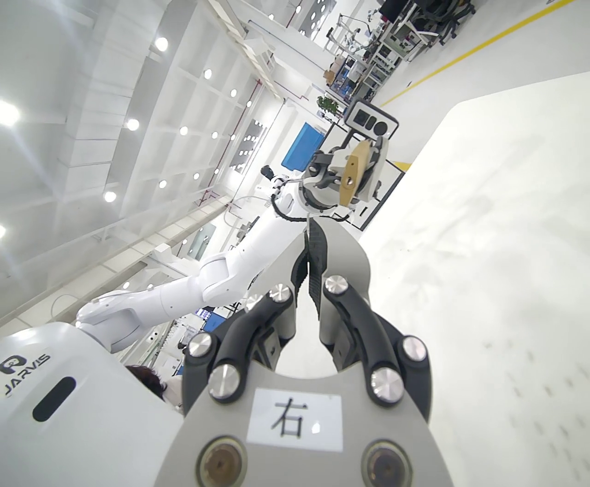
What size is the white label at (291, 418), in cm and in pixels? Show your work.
Actual span ≈ 2.2 cm
Edges: (251, 415), (342, 424)
Span in the image = √((342 - 251)² + (424 - 415)²) = 91 px
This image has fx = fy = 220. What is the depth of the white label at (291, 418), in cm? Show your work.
Depth = focal length · actual span / span in the image = 220 · 2.2 / 91 = 5.3 cm
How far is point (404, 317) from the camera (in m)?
0.343
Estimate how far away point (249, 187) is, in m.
6.094
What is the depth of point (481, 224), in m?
0.290
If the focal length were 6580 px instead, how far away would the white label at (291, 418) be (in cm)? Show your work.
Depth = focal length · actual span / span in the image = 6580 · 2.2 / 91 = 159.1 cm
